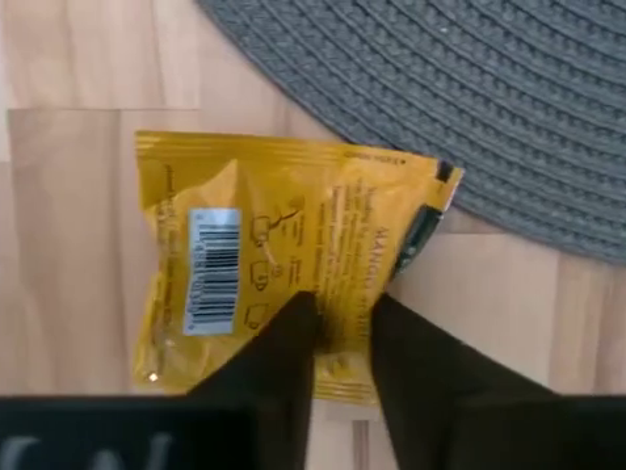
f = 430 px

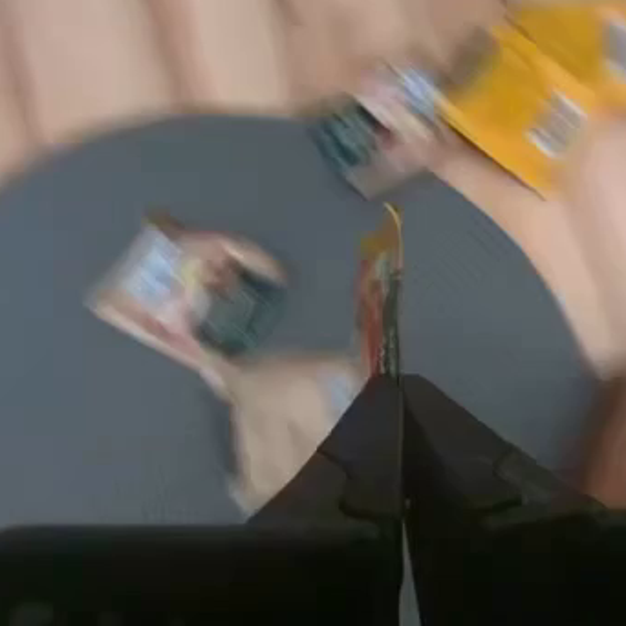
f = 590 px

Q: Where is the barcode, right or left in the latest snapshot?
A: right
